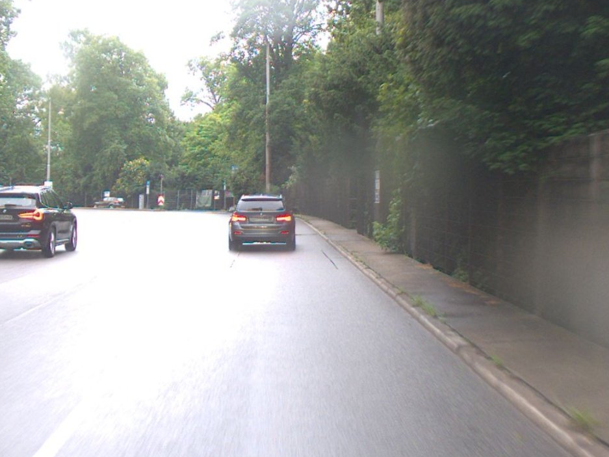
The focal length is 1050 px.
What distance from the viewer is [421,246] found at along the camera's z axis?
21475 millimetres

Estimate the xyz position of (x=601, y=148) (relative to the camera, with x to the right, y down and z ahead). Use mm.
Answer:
(2843, -729, 10052)

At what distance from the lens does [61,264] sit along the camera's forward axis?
73.9 feet

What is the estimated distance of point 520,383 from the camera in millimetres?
8139

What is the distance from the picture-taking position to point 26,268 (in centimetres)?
2075

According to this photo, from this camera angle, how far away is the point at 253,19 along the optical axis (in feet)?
244

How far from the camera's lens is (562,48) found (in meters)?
12.0

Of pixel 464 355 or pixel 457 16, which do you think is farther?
pixel 457 16

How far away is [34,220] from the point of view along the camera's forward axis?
2375 cm

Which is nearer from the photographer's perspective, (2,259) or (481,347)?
(481,347)

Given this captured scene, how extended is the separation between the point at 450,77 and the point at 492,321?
9.13 ft

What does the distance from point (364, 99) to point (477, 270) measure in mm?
15998

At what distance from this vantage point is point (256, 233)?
26898mm

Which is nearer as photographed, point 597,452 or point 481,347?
point 597,452

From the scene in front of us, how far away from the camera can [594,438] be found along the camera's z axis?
20.8 feet

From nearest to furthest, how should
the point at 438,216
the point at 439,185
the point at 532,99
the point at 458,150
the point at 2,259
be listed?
the point at 532,99 → the point at 458,150 → the point at 439,185 → the point at 438,216 → the point at 2,259

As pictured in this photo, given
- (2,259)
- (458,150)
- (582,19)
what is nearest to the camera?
(582,19)

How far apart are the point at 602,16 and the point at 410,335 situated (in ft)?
12.3

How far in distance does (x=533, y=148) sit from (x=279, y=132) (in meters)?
66.8

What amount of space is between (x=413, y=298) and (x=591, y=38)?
4.27m

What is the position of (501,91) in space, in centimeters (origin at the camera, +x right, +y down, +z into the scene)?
(256, -170, 1362)

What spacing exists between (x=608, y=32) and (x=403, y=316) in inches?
160

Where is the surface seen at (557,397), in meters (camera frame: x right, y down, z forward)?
(1.78, 1.13, 7.47)
